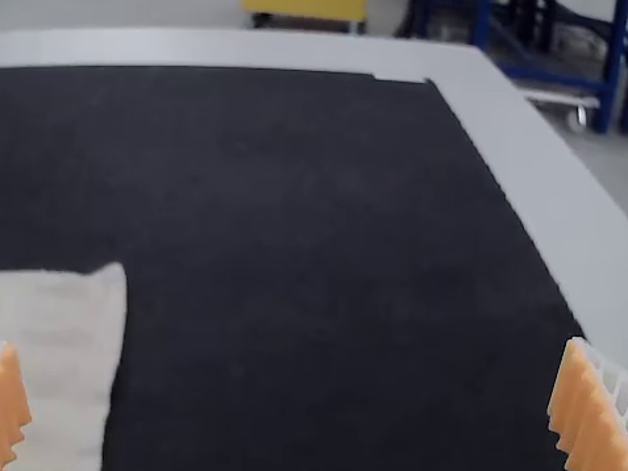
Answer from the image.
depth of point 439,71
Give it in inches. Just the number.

38.1

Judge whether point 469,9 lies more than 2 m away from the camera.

Yes

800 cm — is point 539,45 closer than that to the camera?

Yes

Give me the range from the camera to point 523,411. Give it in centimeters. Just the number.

38.1

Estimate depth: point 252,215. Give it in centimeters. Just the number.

55.4

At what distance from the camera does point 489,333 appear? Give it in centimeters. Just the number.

44.5

